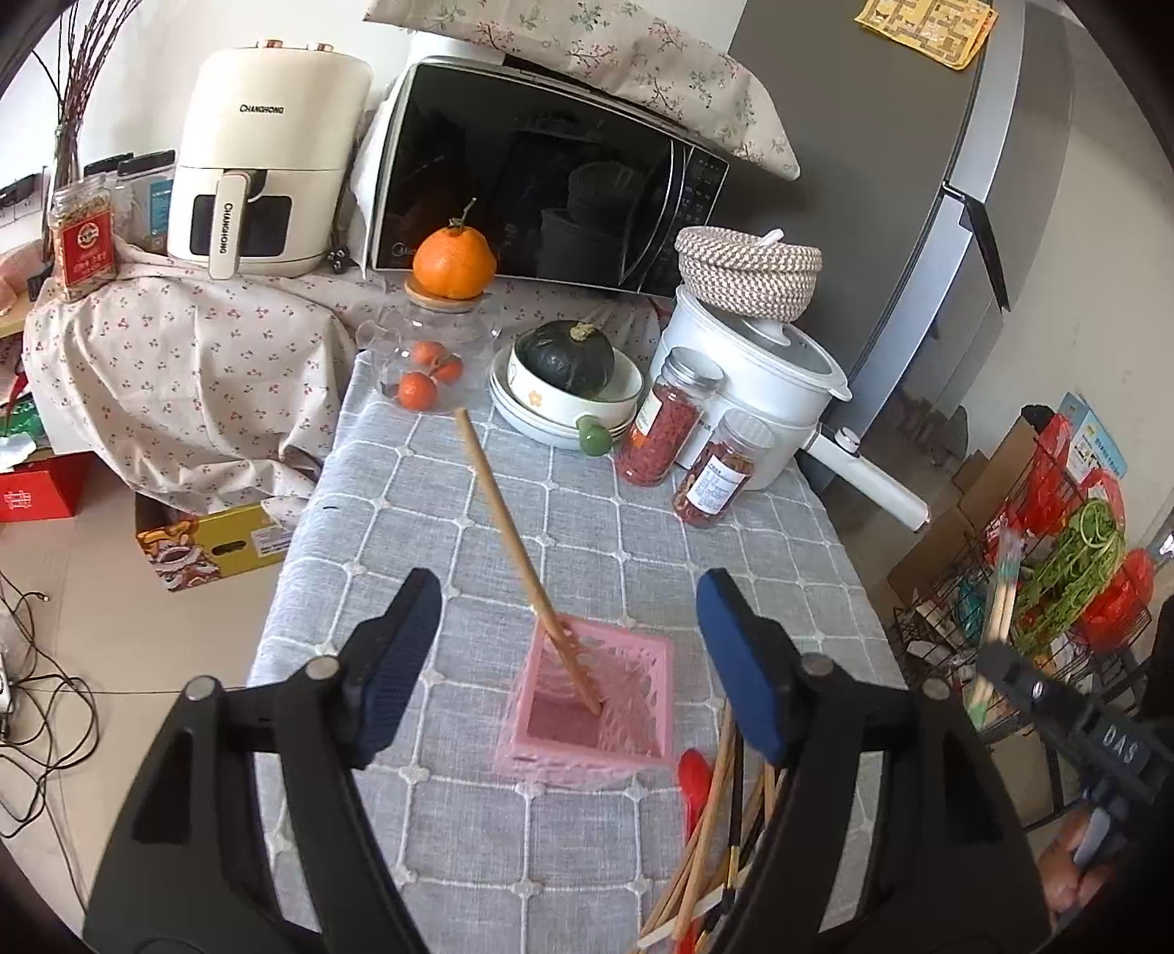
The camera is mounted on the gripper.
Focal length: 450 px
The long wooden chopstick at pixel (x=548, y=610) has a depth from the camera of 20.2 cm.
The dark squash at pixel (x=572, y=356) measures 10.2 cm across.
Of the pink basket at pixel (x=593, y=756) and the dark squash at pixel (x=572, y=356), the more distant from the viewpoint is the dark squash.
